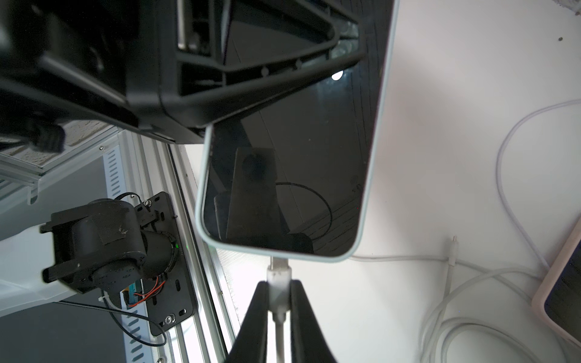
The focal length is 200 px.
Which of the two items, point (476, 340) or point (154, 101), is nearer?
point (154, 101)

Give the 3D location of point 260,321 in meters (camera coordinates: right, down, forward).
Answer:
(-0.007, 0.046, 0.070)

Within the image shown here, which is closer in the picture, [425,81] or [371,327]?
[371,327]

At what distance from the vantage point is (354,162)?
8.2cm

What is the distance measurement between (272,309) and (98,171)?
0.525 m

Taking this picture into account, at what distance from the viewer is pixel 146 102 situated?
0.195ft

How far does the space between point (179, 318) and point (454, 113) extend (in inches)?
20.22

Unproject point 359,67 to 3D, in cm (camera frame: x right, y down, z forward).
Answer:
(3.2, -4.2, 8.2)

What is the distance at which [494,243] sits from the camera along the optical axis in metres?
0.259

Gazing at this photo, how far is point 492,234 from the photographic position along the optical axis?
26.2 centimetres

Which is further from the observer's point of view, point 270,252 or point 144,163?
point 144,163

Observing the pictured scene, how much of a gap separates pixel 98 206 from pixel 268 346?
222 mm

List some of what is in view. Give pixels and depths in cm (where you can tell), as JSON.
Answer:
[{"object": "spare plug", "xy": [452, 248], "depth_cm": 26.5}, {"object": "charging cable", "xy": [278, 271]}]

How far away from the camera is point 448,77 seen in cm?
35.3

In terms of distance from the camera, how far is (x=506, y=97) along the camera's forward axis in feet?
1.054

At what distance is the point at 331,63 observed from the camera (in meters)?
0.079

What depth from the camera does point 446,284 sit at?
0.254 meters

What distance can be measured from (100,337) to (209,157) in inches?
16.41
